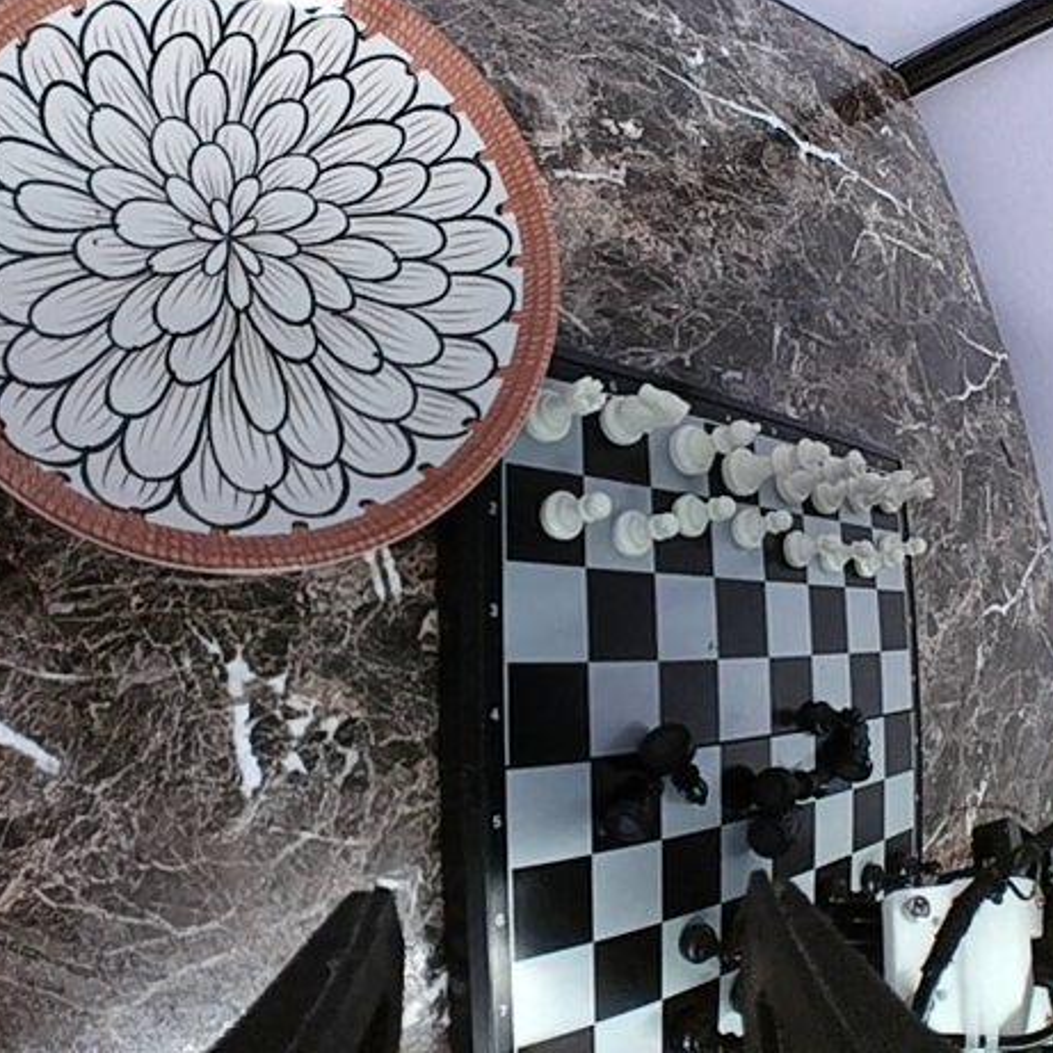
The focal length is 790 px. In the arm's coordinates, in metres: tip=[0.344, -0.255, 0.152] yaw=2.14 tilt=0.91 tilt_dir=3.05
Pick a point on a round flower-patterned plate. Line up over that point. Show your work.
Round flower-patterned plate: at (215, 224)
Spot straight below the gripper: (262, 805)
Gap right in the picture: about -0.033 m
Gap up in the picture: about 0.166 m
Picture right, in the arm's axes = (cos(yaw), sin(yaw)) = (cos(2.14), sin(2.14)) = (-0.539, 0.842)
Picture up, in the arm's axes = (-sin(yaw), cos(yaw)) = (-0.842, -0.539)
Move = gap right * picture right + gap up * picture up = -0.033 * (-0.539, 0.842) + 0.166 * (-0.842, -0.539) = (-0.122, -0.117) m
New position = tip + move = (0.344, -0.255) + (-0.122, -0.117) = (0.222, -0.372) m
Length of the move = sqrt((-0.122)^2 + (-0.117)^2) = 0.169 m
Lined up to begin with (within 0.02 m)? 0.169 >= 0.02, so no
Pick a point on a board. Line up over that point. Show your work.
Board: at (576, 642)
Spot straight below the gripper: (262, 805)
Gap right in the picture: about 0.098 m
Gap up in the picture: about 0.050 m
Picture right, in the arm's axes = (cos(yaw), sin(yaw)) = (cos(2.14), sin(2.14)) = (-0.539, 0.842)
Picture up, in the arm's axes = (-sin(yaw), cos(yaw)) = (-0.842, -0.539)
Move = gap right * picture right + gap up * picture up = 0.098 * (-0.539, 0.842) + 0.050 * (-0.842, -0.539) = (-0.095, 0.056) m
New position = tip + move = (0.344, -0.255) + (-0.095, 0.056) = (0.249, -0.199) m
Length of the move = sqrt((-0.095)^2 + 0.056^2) = 0.110 m
Lined up to begin with (within 0.02 m)? 0.110 >= 0.02, so no
